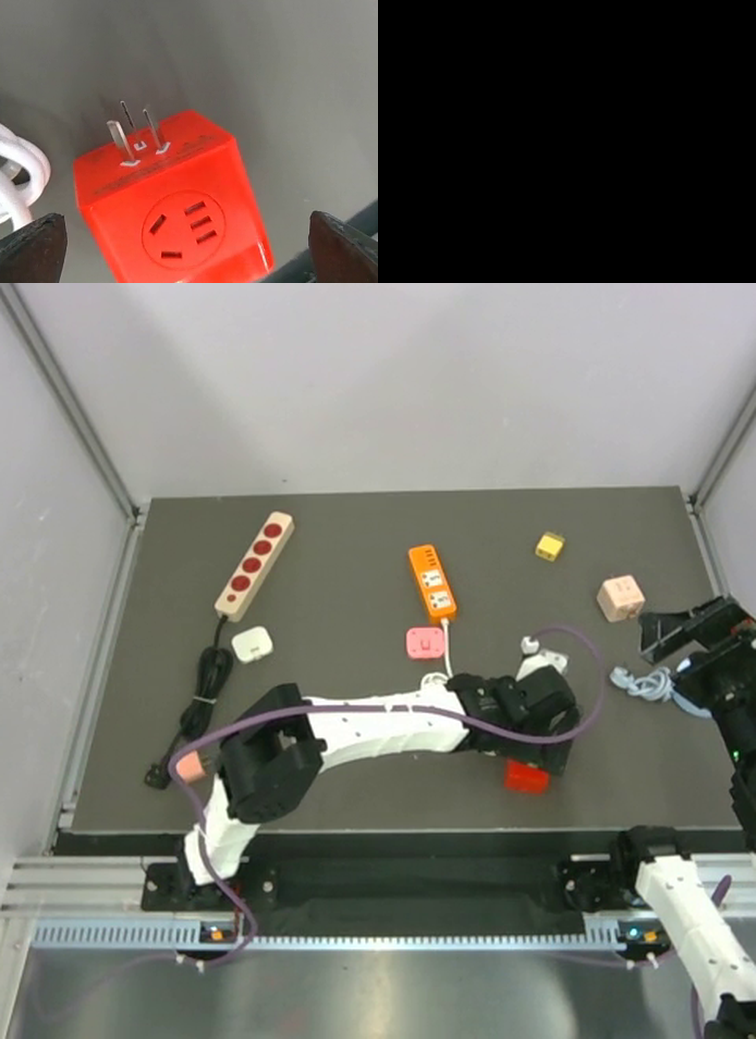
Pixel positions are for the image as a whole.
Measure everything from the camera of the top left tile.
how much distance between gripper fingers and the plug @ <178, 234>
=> Roughly 0.005m.
